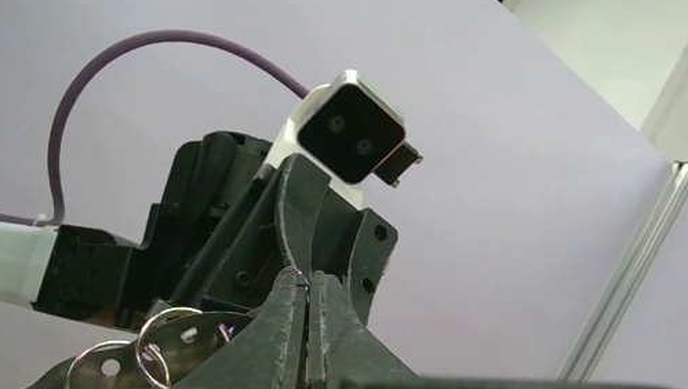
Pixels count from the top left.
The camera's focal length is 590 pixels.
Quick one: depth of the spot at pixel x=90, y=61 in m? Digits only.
0.637
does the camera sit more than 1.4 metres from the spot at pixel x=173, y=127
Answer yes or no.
no
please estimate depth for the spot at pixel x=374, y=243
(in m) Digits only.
0.266
